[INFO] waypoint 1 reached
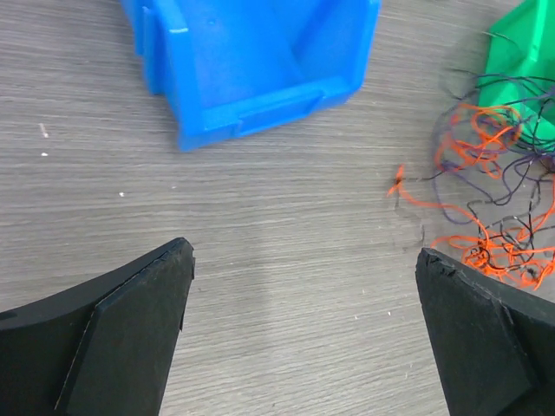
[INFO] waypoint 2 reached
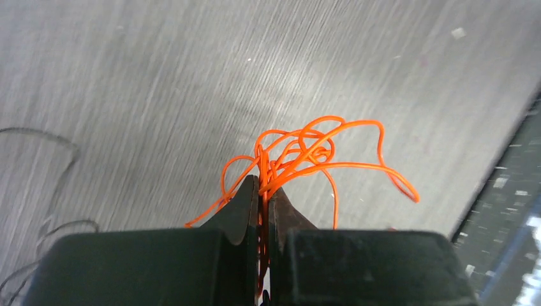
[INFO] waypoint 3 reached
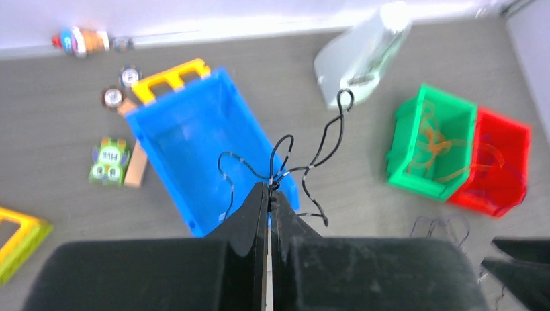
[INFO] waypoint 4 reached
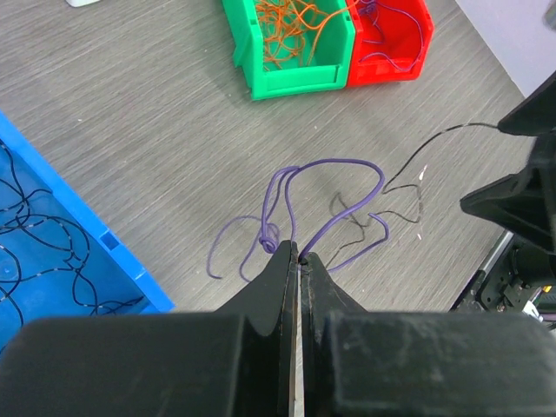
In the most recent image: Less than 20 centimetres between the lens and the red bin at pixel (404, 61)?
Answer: No.
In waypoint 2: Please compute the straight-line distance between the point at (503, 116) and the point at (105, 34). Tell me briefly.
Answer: 31.5 centimetres
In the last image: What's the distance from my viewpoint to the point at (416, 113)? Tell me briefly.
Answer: The depth is 51.8 centimetres.
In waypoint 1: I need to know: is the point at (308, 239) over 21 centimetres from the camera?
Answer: Yes.
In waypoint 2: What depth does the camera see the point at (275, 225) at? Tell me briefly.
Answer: Depth: 8.2 centimetres.
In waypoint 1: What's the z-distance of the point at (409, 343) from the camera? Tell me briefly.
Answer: The camera is 32.6 centimetres from the point at (409, 343).
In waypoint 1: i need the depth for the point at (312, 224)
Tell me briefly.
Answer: I'd estimate 32.4 centimetres.
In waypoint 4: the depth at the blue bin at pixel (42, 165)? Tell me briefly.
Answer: Close to 25.5 centimetres.
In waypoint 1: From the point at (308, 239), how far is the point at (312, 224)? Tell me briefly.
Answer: About 1.4 centimetres, straight-line.
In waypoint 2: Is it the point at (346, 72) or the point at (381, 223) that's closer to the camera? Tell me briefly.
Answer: The point at (346, 72), I think.
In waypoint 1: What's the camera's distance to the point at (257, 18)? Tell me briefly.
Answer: 35.2 centimetres or so.
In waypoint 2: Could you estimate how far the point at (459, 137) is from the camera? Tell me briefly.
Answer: 23.3 centimetres or so.
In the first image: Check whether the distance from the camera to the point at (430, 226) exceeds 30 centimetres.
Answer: Yes.
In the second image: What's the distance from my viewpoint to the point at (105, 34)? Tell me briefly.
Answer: The camera is 17.0 centimetres from the point at (105, 34).
